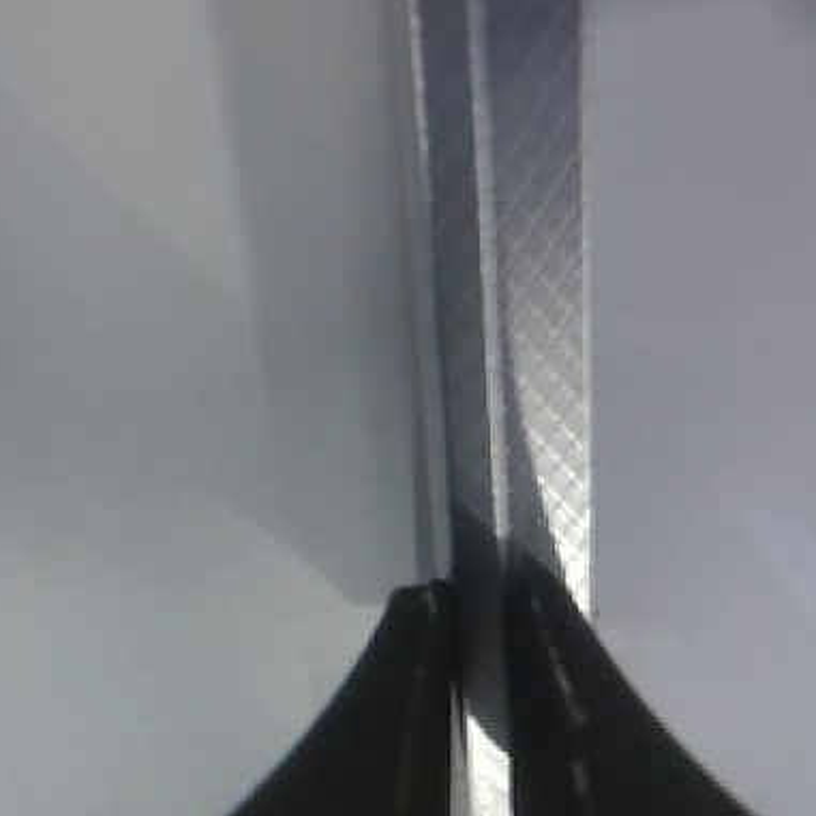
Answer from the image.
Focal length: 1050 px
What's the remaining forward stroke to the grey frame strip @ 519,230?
0.7 cm.

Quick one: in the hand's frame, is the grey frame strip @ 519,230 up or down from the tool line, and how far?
Up: 4.9 cm.

